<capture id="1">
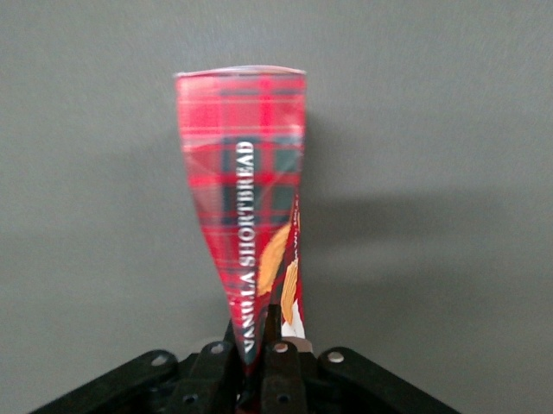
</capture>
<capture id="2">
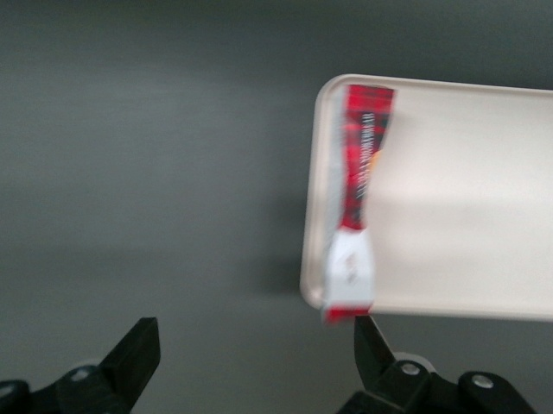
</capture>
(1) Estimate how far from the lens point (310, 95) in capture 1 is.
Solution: 0.196 metres
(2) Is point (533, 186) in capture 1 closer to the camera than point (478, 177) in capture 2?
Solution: yes
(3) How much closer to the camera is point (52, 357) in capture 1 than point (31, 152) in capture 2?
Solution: 0.132 metres
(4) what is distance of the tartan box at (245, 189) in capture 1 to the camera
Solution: 0.099 metres
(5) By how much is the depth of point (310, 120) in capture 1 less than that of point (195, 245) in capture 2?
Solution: 0.190 metres
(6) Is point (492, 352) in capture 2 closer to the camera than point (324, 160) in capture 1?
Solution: no
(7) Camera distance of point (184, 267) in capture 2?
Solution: 0.394 metres
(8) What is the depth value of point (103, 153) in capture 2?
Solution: 0.367 metres
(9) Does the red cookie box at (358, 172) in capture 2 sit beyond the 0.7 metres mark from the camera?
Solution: no
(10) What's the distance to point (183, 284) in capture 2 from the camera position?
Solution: 0.398 metres
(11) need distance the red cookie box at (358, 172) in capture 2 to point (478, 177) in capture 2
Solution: 0.153 metres
